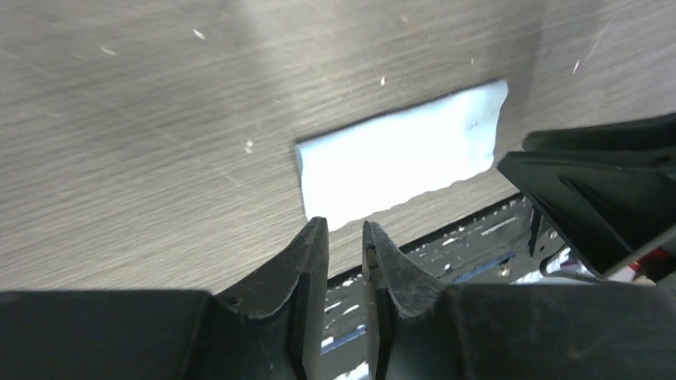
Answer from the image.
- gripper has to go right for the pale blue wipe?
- Yes.
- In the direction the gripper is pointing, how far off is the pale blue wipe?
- Around 0.088 meters.
